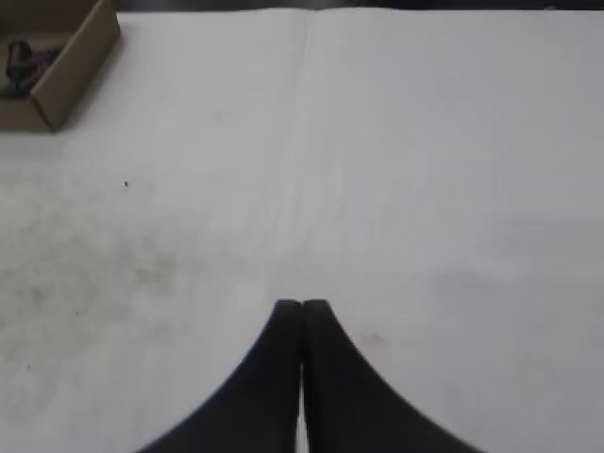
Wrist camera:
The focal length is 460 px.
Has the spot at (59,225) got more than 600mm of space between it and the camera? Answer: No
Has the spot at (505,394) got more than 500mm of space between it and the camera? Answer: No
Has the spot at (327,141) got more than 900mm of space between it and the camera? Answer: No
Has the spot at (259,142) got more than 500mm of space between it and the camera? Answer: No
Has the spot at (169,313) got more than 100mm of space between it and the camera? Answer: Yes
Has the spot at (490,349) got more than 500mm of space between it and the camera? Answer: No
